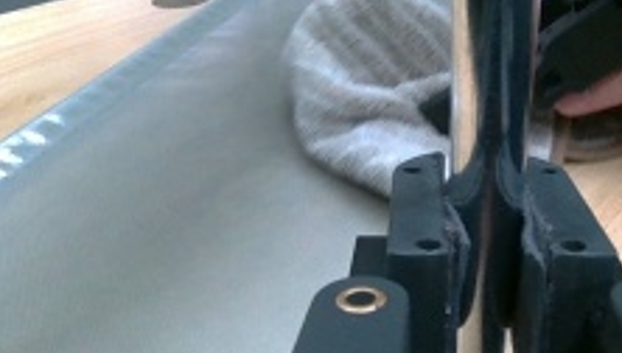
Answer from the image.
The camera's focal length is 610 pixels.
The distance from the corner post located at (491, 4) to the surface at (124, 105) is 342 mm.
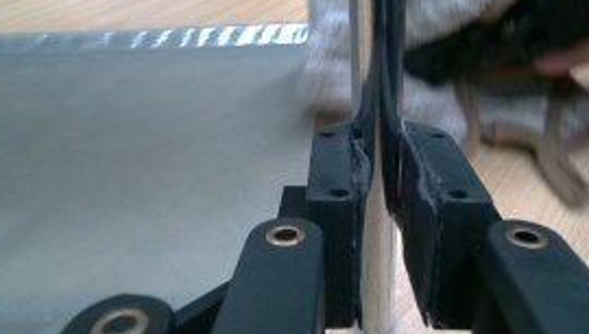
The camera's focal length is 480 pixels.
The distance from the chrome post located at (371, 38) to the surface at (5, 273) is 195 mm.
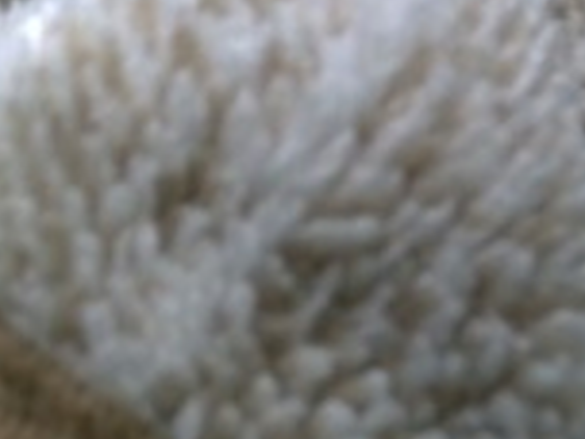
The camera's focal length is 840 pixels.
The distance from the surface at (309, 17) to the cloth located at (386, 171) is 13 mm.
